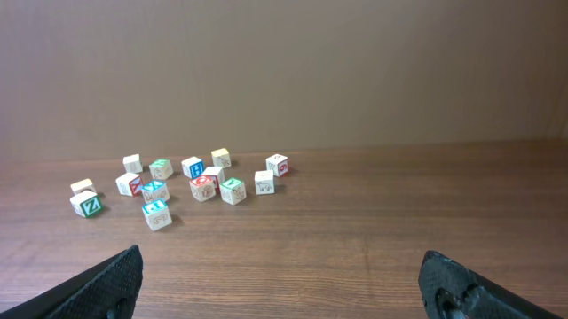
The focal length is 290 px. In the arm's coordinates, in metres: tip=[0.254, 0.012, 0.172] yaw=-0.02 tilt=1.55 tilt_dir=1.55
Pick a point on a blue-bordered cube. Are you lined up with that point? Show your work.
Blue-bordered cube: at (154, 190)
Where the gripper would land if it went straight down: below the image
Offset right in the image ≈ -0.221 m
Offset up in the image ≈ 0.324 m
Image right, in the arm's axes = (cos(yaw), sin(yaw)) = (cos(-0.02), sin(-0.02)) = (1.000, -0.020)
Image up, in the arm's axes = (-sin(yaw), cos(yaw)) = (0.020, 1.000)
Move = offset right · image right + offset up · image up = -0.221 · (1.000, -0.020) + 0.324 · (0.020, 1.000) = (-0.215, 0.328) m
Target = tip + move = (0.254, 0.012) + (-0.215, 0.328) = (0.039, 0.340) m
Length of the move = √((-0.215)² + 0.328²) = 0.392 m
Lined up (within 0.02 m)? 0.392 ≥ 0.02, so no
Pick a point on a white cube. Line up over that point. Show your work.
White cube: at (156, 212)
Where the gripper would land if it went straight down: below the image
Offset right in the image ≈ -0.193 m
Offset up in the image ≈ 0.264 m
Image right, in the arm's axes = (cos(yaw), sin(yaw)) = (cos(-0.02), sin(-0.02)) = (1.000, -0.020)
Image up, in the arm's axes = (-sin(yaw), cos(yaw)) = (0.020, 1.000)
Move = offset right · image right + offset up · image up = -0.193 · (1.000, -0.020) + 0.264 · (0.020, 1.000) = (-0.188, 0.268) m
Target = tip + move = (0.254, 0.012) + (-0.188, 0.268) = (0.066, 0.280) m
Length of the move = √((-0.188)² + 0.268²) = 0.327 m
Lined up before the move (within 0.02 m)? 0.327 ≥ 0.02, so no
